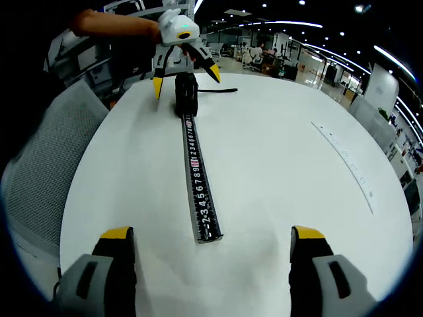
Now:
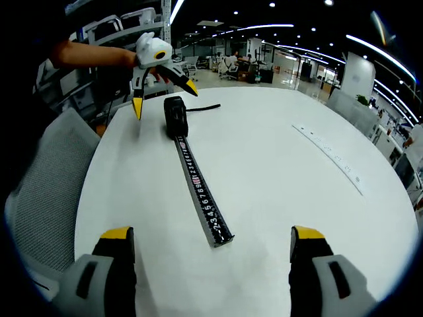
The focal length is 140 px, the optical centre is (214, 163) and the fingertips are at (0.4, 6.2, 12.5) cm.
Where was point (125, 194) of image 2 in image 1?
[121, 169]
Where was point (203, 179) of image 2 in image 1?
[202, 163]
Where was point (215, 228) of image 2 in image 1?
[204, 221]
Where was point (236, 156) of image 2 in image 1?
[246, 144]
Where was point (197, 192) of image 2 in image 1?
[193, 176]
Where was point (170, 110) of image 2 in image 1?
[180, 86]
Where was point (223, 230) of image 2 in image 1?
[212, 226]
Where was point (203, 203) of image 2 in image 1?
[196, 189]
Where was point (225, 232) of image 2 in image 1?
[214, 228]
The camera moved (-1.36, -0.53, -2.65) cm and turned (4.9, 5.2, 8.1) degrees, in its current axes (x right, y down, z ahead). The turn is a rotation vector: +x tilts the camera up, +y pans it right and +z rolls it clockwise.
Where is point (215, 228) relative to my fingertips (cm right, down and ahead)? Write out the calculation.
Same point in image 1: (204, 221)
Lens distortion: small
Corrected for the turn = (204, 221) rotated by (-4.9, -5.2, -8.1) degrees = (200, 238)
Disparity in x = 200 - 215 = -15 px
Pixels from centre = 200 - 214 = -14 px
Depth = (focal length × move right - pixels from centre × move ahead) / disparity = (140 × (-1.36) - (-14) × (-2.65)) / (-15) = (-190.4 - 37.1) / (-15) = -227.5 / (-15) = 15.2 cm
Right of the camera ≈ 0.2 cm
Down from the camera ≈ 7.7 cm
Offset = (right, down, depth) - fingertips = (0.2, 7.7, 15.2) - (0.4, 6.2, 12.5) = (-0.2, 1.5, 2.7) cm
Would the fingertips close on that exact spot? no
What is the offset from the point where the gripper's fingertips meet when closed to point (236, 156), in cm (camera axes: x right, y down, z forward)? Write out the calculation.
Same point in image 1: (246, 144)
Lens distortion: small
Corrected for the turn = (246, 144) rotated by (-4.9, -5.2, -8.1) degrees = (231, 153)
Disparity in x = 231 - 236 = -5 px, too small to triangulate
Depth ≈ 26.6 cm
Right of the camera ≈ 4.3 cm
Down from the camera ≈ -1.2 cm
Offset = (right, down, depth) - fingertips = (4.3, -1.2, 26.6) - (0.4, 6.2, 12.5) = (3.9, -7.4, 14.1) cm
Would the fingertips close on that exact spot? no
